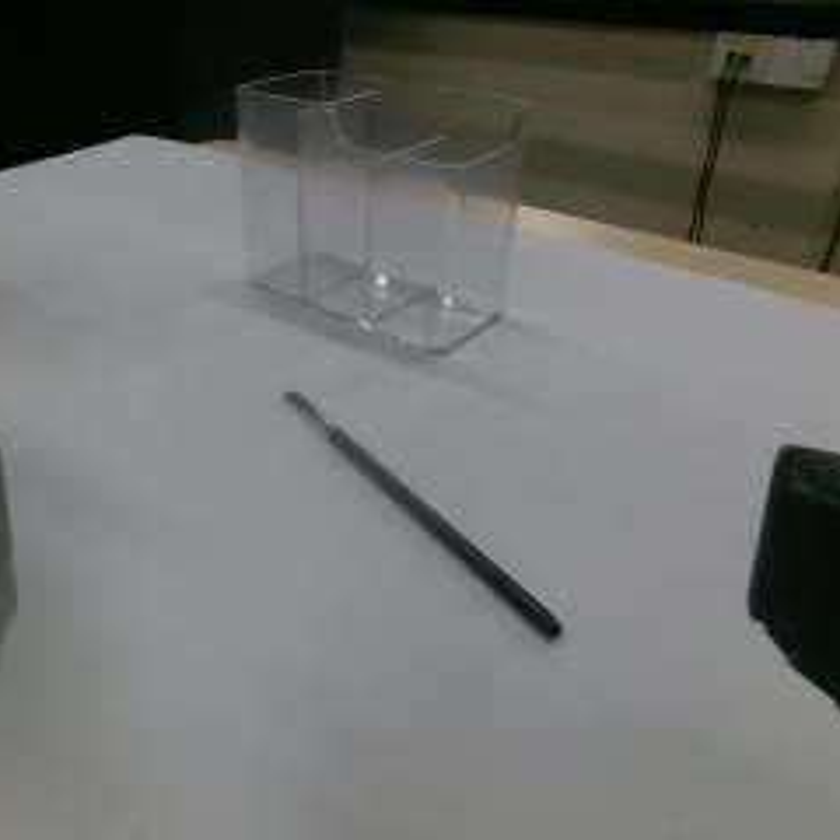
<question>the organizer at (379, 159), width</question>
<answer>13.3 centimetres.</answer>
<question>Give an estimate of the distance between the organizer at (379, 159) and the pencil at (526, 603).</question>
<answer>19.0 centimetres.</answer>
